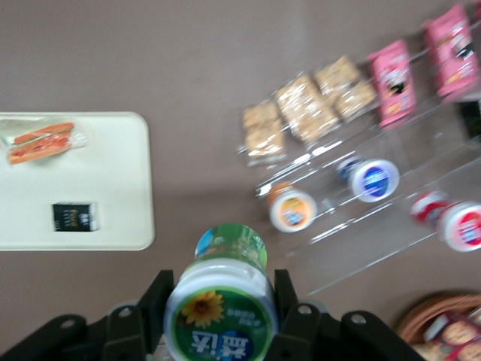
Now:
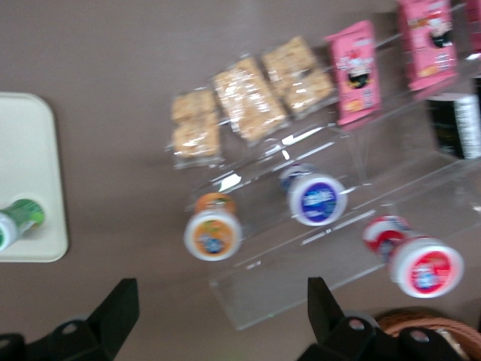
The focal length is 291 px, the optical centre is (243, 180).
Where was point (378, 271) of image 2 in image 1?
[420, 255]
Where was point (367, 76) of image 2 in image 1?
[404, 84]
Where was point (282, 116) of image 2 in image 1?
[334, 120]
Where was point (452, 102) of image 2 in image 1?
[477, 102]
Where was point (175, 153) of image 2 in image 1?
[249, 153]
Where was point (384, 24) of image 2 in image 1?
[414, 42]
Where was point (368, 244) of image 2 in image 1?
[416, 216]
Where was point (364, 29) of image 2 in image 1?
[399, 47]
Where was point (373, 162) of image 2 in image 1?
[410, 156]
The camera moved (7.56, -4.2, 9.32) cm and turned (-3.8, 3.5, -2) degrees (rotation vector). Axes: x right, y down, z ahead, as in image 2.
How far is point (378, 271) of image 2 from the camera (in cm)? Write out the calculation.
Match in image 1: (420, 255)
Lens distortion: small
Without the rotation = (420, 255) rotated by (3.8, -3.5, 2) degrees = (392, 238)
Shift in y = 238 - 271 = -33 px
Pixels from centre = 238 - 180 = 58 px
Depth = (focal length * move down - pixels from centre * move ahead) / shift = (291 * (-4.2) - 58 * 9.32) / (-33) = (-1222.2 - 540.56) / (-33) = -1762.76 / (-33) = 53.4 cm
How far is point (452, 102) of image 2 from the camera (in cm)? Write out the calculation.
Match in image 1: (477, 102)
Lens distortion: small
Without the rotation = (477, 102) rotated by (3.8, -3.5, 2) degrees = (456, 93)
Shift in y = 93 - 102 = -9 px, too small to triangulate
Depth by eye ~ 32.0 cm
